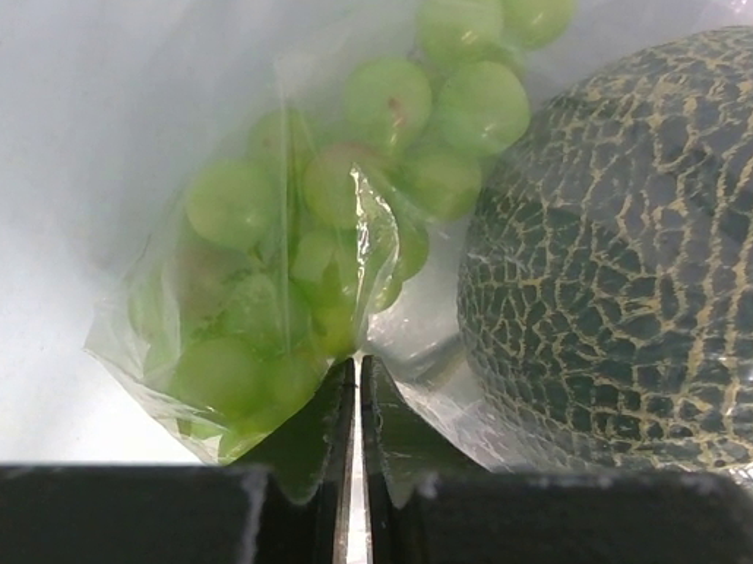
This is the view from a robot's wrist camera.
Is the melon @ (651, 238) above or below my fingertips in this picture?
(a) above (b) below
a
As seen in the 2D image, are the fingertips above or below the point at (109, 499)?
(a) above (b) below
a
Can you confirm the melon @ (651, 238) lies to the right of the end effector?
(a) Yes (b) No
a
